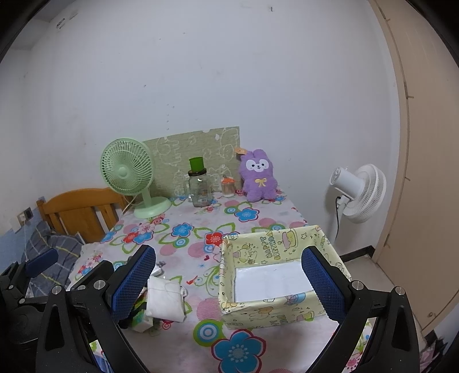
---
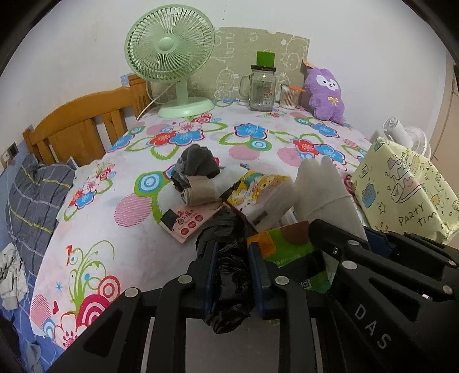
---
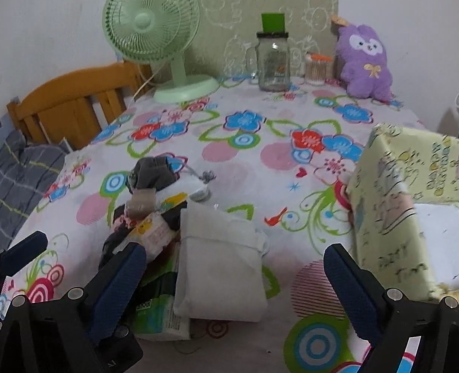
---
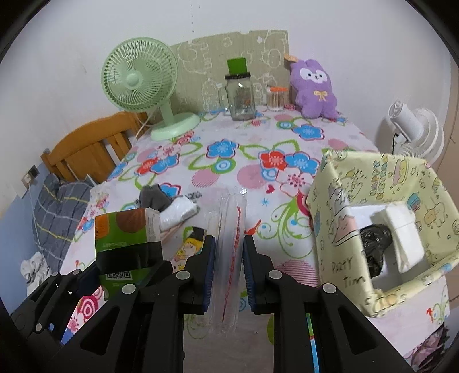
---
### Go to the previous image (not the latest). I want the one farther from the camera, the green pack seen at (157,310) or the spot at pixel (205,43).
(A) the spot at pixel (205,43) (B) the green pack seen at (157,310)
A

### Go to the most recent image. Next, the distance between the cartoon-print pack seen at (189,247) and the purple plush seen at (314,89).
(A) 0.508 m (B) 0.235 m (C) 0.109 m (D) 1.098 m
A

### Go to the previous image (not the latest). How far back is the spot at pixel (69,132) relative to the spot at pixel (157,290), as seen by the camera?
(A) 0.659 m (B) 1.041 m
A

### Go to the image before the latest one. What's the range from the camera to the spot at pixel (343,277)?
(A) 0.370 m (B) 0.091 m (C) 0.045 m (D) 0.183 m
B

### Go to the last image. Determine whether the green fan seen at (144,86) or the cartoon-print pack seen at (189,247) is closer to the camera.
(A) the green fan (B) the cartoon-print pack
B

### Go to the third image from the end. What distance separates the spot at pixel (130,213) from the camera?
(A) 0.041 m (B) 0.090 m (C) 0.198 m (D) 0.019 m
C

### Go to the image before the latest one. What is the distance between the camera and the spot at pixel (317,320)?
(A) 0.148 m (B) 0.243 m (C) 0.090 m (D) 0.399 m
A

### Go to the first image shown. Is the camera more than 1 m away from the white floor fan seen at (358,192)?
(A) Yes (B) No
B

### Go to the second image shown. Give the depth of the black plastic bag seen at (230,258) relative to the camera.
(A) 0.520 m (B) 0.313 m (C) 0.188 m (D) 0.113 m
D

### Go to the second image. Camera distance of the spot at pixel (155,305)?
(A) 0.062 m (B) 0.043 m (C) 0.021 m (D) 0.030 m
A

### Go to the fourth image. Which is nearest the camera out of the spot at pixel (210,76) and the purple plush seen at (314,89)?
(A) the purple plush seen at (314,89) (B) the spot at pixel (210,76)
A

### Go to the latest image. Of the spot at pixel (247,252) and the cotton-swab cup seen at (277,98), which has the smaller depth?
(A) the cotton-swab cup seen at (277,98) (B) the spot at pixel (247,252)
B

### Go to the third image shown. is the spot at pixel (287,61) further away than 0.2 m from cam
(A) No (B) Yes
B

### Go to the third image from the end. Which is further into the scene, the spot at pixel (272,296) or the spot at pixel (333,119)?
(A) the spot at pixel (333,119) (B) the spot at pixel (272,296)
A

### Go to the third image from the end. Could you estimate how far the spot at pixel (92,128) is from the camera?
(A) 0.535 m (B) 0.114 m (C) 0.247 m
A

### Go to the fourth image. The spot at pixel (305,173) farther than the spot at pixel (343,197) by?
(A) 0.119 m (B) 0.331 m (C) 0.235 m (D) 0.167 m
D

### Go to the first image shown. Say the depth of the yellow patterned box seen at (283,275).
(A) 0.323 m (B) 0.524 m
A

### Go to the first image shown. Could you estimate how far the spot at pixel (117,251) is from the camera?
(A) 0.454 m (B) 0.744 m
A

